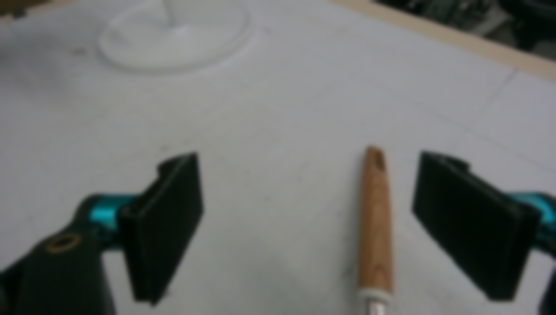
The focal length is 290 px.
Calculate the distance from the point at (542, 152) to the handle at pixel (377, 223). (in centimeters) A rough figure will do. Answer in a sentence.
The real-world distance between the point at (542, 152) and the handle at pixel (377, 223) is approximately 17 cm.
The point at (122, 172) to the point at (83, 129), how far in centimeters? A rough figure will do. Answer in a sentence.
distance from the point at (122, 172) to the point at (83, 129) is roughly 8 cm
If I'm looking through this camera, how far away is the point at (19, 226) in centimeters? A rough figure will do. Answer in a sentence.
Relative to the camera, the point at (19, 226) sits at a depth of 21 cm.
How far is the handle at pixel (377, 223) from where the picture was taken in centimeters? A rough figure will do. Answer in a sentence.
The handle at pixel (377, 223) lies at roughly 18 cm from the camera.
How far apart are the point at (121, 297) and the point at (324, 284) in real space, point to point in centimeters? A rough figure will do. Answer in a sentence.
A string stretched from the point at (121, 297) to the point at (324, 284) would measure 12 cm.
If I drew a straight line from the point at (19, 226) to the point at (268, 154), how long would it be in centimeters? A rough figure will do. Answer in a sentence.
The point at (268, 154) lies at a distance from the point at (19, 226) of about 19 cm.
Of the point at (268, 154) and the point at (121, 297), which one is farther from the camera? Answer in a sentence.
Comparing the point at (121, 297) with the point at (268, 154), the object at greater depth is the point at (268, 154).
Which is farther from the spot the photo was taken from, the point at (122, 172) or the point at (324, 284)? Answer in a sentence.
For the point at (122, 172) versus the point at (324, 284), the deeper object is the point at (122, 172).
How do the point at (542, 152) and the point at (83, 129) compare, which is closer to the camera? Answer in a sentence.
Of the point at (542, 152) and the point at (83, 129), nearest the camera position is the point at (542, 152).
